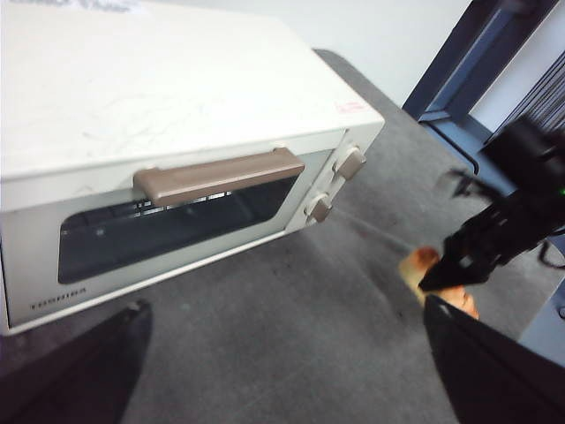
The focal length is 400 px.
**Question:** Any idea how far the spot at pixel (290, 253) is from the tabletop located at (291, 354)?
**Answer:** About 13.8 centimetres

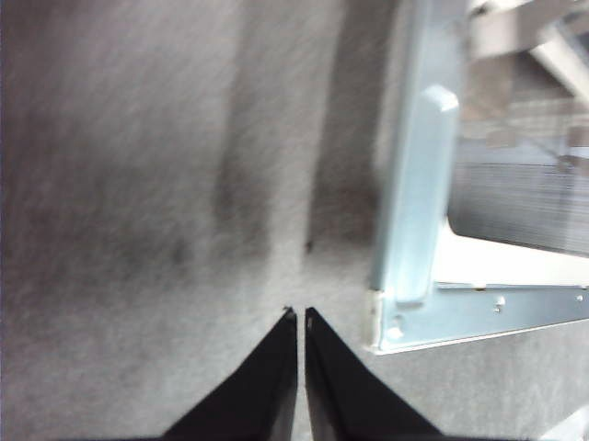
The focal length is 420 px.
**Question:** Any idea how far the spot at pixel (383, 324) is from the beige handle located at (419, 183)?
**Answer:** About 4.6 centimetres

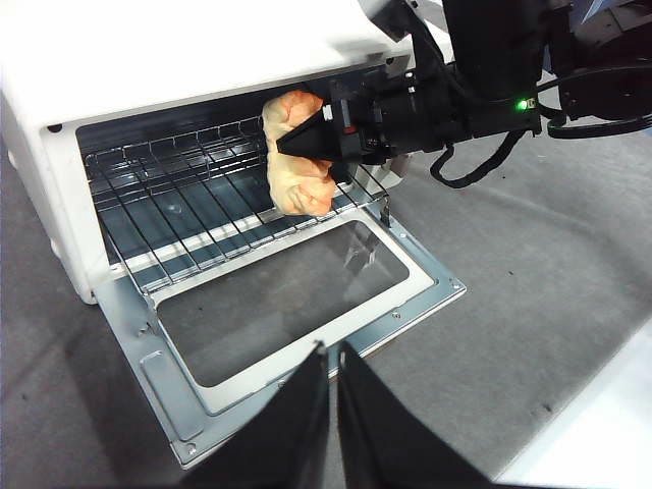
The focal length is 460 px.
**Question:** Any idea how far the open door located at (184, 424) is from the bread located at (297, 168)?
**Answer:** About 21.0 centimetres

